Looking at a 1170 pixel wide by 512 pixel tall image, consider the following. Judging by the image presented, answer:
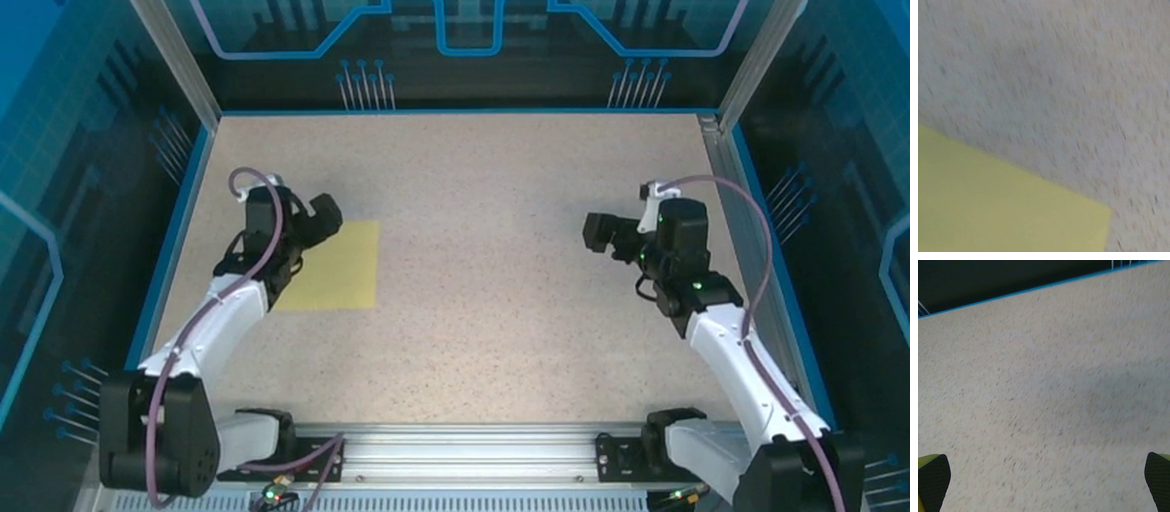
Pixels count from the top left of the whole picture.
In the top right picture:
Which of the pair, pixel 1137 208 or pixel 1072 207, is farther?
pixel 1137 208

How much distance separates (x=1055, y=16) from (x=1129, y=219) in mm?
207

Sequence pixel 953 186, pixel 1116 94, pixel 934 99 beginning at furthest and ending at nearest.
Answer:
pixel 1116 94, pixel 934 99, pixel 953 186

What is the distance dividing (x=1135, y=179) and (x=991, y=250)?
142 mm

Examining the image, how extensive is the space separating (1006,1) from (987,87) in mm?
103

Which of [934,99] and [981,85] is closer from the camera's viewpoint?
[934,99]

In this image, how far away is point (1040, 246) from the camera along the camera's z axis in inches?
9.64

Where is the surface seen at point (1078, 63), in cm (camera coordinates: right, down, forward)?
(3.3, -6.0, 33.4)

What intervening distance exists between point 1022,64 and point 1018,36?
31 millimetres

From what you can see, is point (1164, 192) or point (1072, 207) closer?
point (1072, 207)

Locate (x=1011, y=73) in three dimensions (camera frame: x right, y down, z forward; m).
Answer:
(-0.029, -0.046, 0.298)

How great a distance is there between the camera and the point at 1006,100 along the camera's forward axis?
11.21 inches

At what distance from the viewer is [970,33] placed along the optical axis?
0.299m

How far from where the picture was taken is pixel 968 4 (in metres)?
0.311

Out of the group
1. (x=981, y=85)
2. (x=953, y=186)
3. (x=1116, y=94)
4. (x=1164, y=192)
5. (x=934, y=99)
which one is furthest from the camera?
(x=1116, y=94)

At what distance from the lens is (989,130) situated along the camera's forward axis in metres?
0.267

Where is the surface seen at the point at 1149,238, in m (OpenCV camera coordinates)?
(0.087, 0.093, 0.283)

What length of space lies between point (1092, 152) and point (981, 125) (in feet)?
0.324

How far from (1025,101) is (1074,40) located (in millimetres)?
95

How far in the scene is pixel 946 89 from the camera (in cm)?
26.6

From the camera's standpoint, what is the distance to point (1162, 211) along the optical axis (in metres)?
0.300

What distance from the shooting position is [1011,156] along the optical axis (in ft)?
0.870

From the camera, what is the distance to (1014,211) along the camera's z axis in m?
0.248
